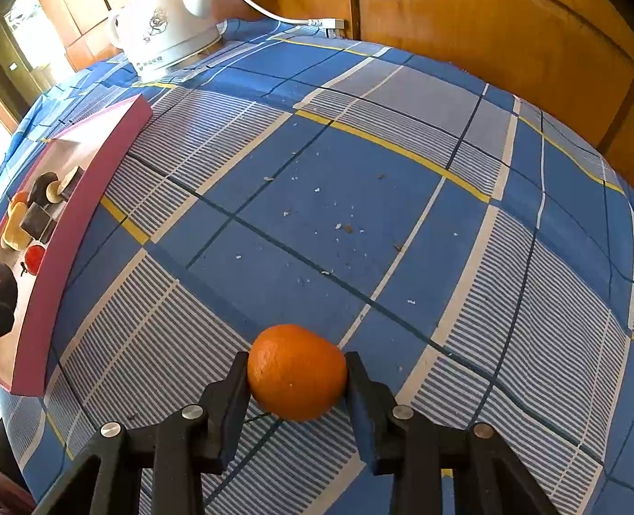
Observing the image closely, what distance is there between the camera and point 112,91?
0.325 meters

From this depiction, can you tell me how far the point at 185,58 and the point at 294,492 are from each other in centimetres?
48.8

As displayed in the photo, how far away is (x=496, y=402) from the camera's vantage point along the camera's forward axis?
0.350 feet

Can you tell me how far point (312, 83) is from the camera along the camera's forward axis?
238 mm

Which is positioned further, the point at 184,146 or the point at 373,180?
the point at 184,146

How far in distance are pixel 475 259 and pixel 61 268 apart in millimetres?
280

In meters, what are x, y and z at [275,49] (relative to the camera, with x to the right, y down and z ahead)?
(-0.048, -0.278, 0.293)

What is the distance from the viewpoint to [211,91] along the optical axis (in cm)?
24.4

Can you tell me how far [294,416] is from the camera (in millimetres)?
90

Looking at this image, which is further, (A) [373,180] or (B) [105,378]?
(A) [373,180]

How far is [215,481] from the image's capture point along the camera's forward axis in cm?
9.5

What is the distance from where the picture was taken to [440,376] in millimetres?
118

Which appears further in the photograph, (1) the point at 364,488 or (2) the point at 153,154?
(2) the point at 153,154

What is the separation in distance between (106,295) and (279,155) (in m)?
0.154

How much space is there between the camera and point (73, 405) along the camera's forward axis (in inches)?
4.20

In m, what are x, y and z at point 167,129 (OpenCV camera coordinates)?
(-0.140, -0.128, 0.221)

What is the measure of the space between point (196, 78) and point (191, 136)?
5.11 inches

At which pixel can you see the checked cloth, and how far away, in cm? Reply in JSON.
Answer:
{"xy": [393, 194], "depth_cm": 17.0}

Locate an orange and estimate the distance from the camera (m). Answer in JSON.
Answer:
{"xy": [297, 373], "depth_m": 0.089}
